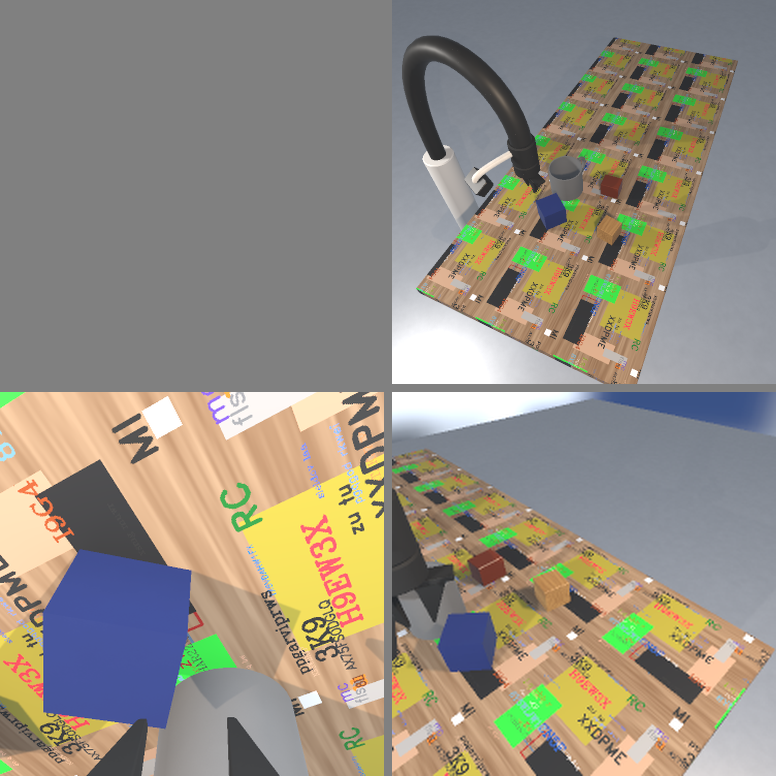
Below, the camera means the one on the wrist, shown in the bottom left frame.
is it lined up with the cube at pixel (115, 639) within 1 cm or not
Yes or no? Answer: no
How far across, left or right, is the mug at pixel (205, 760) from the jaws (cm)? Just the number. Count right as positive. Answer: 0.4
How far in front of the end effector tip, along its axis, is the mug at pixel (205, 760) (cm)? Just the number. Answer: 3.8
